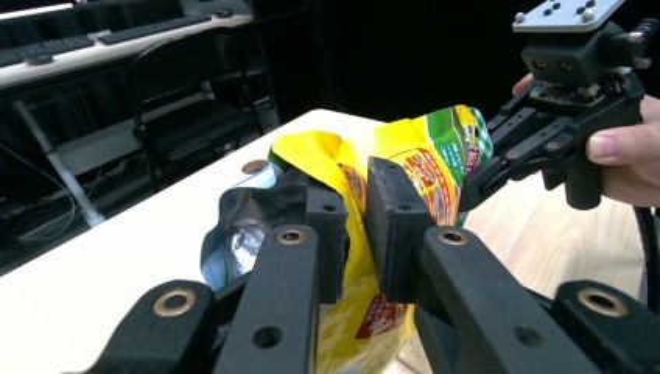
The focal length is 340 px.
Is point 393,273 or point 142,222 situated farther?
point 142,222

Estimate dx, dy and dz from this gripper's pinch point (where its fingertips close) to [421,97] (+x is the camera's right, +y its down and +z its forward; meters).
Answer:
(0.343, -0.350, 1.197)

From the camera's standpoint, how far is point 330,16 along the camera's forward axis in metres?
1.428

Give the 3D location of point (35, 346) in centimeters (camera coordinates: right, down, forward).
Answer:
(-29.5, 15.9, 33.6)

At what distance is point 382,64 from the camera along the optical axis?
1364 millimetres

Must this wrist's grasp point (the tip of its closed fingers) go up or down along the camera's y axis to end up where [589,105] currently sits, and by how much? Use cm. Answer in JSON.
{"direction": "up", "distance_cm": 5.4}

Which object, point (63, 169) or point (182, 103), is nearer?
point (63, 169)

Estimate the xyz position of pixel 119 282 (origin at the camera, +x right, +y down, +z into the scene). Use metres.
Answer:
(-0.248, 0.112, 0.394)

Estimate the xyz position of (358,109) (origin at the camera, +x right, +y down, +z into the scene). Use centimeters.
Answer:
(13.5, -36.2, 158.2)

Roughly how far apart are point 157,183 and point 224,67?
55.8 cm

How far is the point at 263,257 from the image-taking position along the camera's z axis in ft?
0.229

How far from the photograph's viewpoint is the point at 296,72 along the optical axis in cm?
169.0

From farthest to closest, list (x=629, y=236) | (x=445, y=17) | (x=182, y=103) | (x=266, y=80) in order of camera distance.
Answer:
(x=266, y=80), (x=182, y=103), (x=445, y=17), (x=629, y=236)

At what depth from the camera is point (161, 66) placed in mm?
1060

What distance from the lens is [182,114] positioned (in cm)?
141.9

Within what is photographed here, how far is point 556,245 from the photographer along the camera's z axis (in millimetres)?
363

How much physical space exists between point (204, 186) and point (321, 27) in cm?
111.1

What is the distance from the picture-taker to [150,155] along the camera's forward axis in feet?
4.147

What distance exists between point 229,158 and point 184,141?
27.19 inches

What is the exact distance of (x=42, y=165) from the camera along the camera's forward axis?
1.567 meters

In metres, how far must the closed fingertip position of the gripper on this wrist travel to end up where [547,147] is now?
0.161

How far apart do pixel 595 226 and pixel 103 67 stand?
123.3 cm

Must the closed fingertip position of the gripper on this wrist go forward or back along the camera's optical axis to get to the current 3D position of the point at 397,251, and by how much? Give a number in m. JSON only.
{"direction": "back", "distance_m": 0.026}

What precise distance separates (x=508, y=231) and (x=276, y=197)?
0.355 m

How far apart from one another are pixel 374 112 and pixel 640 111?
1.333m

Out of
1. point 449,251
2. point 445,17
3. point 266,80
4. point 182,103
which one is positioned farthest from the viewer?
point 266,80

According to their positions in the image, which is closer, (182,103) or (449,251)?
(449,251)
